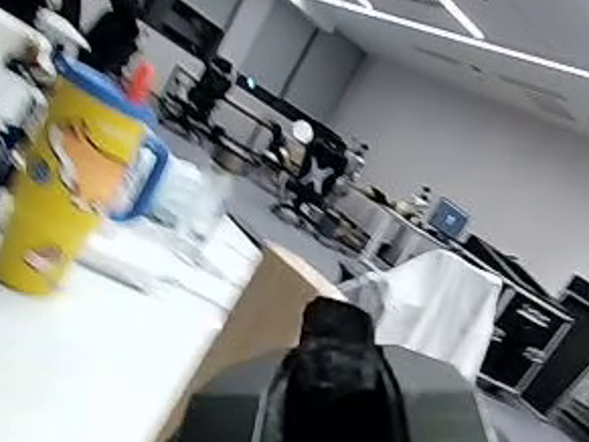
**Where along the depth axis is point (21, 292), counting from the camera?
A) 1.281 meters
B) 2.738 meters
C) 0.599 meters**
C

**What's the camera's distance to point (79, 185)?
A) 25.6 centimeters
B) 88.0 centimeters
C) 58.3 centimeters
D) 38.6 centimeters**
C

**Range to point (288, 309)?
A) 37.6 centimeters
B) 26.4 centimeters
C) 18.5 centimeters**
C

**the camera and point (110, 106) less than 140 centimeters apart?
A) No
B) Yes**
B

